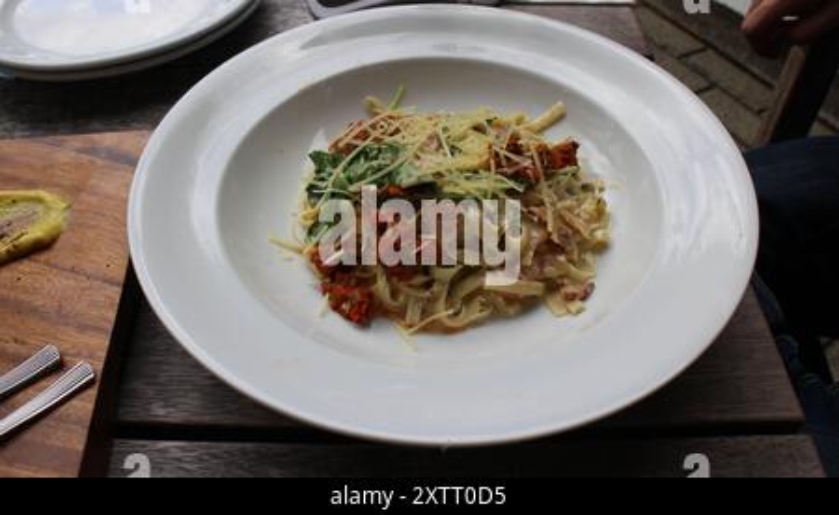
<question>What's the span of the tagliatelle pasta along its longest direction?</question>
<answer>around 14.5 cm</answer>
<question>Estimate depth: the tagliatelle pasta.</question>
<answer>around 53.7 cm</answer>
